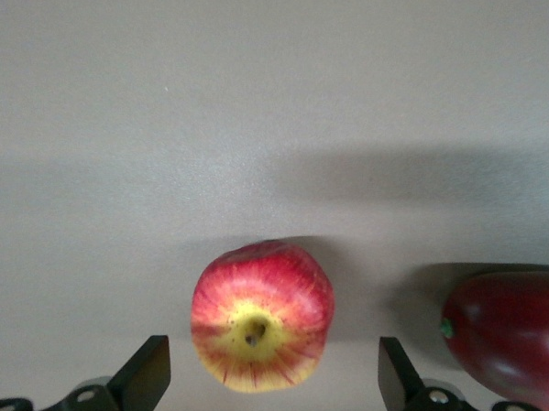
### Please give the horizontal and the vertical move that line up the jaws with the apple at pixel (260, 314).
left by 5 millimeters; up by 23 millimeters

